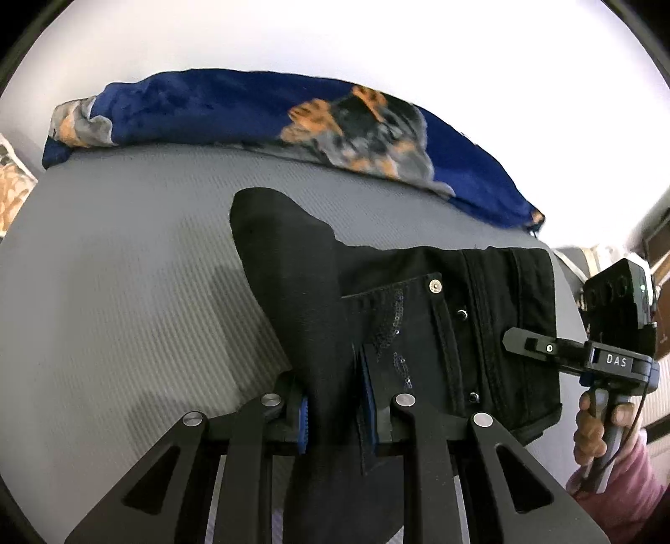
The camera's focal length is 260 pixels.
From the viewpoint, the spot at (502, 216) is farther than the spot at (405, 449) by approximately 0.360 meters.
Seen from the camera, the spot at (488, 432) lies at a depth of 0.057 meters.
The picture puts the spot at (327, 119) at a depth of 0.275 meters.
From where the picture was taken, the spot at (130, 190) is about 0.212 meters away.
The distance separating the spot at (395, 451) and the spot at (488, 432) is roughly 0.029 meters.
